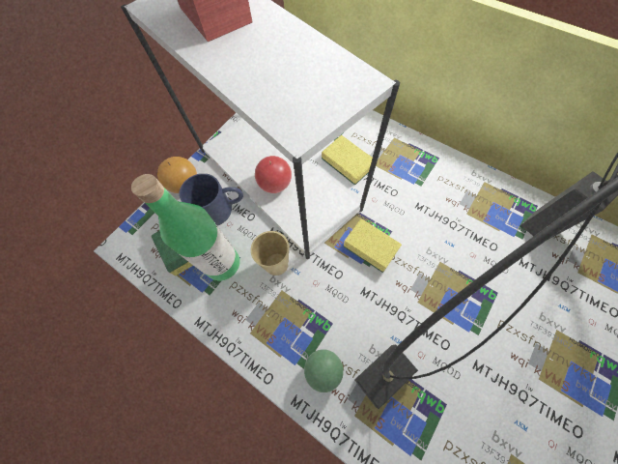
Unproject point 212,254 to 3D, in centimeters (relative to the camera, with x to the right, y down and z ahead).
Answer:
(-16.0, 3.8, 49.1)

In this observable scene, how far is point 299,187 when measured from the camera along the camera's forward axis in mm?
360

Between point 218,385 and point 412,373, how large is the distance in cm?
116.8

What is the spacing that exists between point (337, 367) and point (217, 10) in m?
0.539

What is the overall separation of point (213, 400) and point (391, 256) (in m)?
1.214

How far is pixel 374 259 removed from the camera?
0.580m

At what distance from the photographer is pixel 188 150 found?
1.932 m

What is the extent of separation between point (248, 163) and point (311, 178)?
0.508 feet

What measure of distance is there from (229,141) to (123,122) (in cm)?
179.5

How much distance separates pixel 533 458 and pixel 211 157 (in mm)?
838

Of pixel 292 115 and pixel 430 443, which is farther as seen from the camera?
pixel 430 443

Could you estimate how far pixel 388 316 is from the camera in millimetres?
567

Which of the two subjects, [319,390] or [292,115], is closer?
[292,115]

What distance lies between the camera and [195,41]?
1.316 ft

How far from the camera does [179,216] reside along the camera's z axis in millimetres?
400

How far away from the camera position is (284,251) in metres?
0.592

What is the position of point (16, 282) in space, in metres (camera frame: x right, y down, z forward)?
(-1.589, 0.276, 1.607)

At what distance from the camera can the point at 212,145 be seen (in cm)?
72.5

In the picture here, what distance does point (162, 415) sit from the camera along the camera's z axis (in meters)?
1.336

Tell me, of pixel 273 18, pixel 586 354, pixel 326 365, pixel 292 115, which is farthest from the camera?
pixel 586 354

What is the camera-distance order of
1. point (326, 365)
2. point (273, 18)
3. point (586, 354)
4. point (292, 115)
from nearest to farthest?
point (292, 115)
point (273, 18)
point (326, 365)
point (586, 354)

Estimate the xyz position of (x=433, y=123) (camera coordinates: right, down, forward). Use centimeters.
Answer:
(31.7, -27.7, 75.4)

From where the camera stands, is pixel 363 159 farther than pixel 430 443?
Yes
